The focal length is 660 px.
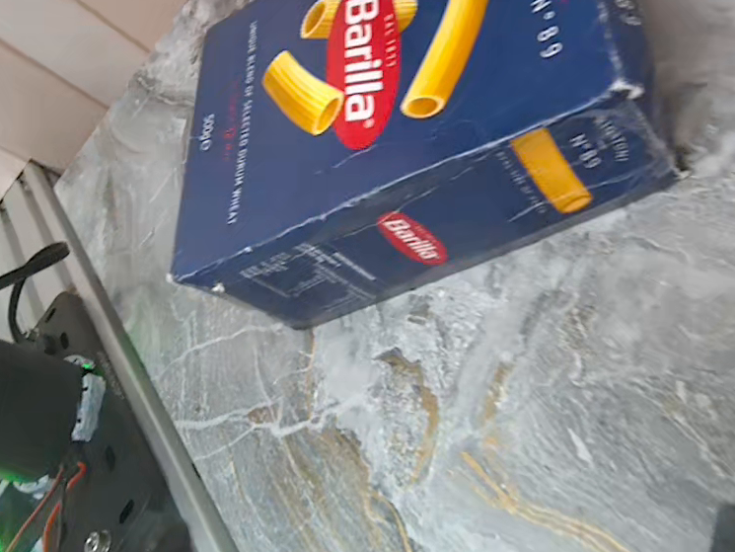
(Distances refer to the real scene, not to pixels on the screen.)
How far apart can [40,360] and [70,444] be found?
0.148ft

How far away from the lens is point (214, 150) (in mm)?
298

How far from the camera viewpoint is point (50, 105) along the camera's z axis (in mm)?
635

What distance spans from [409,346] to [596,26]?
0.146 metres

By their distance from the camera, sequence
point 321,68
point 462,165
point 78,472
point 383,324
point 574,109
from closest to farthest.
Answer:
point 574,109 < point 462,165 < point 321,68 < point 383,324 < point 78,472

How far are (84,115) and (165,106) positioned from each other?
0.179m

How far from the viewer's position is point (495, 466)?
244 mm

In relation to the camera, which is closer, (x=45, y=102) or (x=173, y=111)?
(x=173, y=111)

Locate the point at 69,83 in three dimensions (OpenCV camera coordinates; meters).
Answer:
(-0.274, -0.172, 0.633)

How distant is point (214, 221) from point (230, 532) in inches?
5.12

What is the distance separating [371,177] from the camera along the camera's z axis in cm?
23.4

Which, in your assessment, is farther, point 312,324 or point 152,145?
point 152,145

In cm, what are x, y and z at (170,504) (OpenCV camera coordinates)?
(-9.1, 9.8, 34.7)

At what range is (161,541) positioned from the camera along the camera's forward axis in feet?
0.307

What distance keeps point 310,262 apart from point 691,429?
0.487 ft

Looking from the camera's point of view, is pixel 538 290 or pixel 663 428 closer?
pixel 663 428

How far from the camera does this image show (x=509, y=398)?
249mm

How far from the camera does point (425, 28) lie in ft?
0.792

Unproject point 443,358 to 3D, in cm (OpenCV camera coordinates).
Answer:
(3.2, 3.0, 27.3)

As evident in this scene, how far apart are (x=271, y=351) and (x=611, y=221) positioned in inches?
6.97

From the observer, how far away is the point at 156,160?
1.618 feet

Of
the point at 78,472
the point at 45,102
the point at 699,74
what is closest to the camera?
the point at 699,74

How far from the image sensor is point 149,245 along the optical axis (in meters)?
0.453
